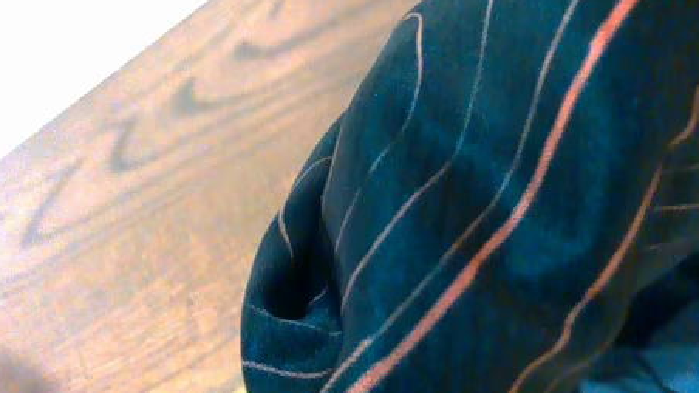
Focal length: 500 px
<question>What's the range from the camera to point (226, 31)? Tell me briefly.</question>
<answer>Roughly 47 cm.</answer>
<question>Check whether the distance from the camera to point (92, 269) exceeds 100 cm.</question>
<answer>No.</answer>
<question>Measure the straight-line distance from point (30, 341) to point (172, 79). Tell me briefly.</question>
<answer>Roughly 31 cm in a straight line.</answer>
